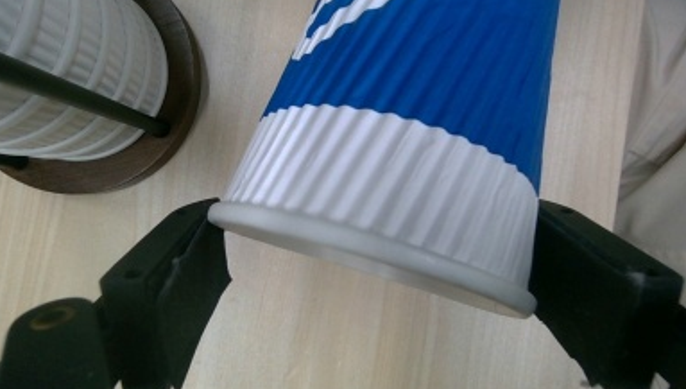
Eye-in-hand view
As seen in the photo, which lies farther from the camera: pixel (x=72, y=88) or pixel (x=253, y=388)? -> Pixel (x=253, y=388).
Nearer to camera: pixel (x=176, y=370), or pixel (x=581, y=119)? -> Pixel (x=176, y=370).
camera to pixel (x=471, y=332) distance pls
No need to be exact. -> 0.19 m.
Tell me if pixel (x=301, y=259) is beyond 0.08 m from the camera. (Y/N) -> Y.
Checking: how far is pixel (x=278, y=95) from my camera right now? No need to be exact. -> 0.07 m.
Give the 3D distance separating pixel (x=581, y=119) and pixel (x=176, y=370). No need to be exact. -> 0.20 m.
